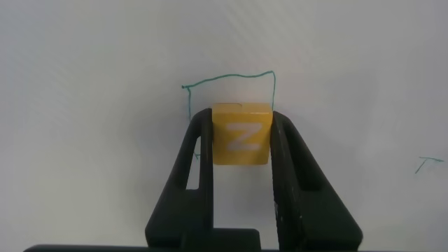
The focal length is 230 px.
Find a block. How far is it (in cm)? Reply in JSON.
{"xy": [241, 120], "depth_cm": 11.4}
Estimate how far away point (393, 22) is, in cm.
11.5
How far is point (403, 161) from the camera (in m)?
0.154
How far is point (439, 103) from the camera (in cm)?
13.6
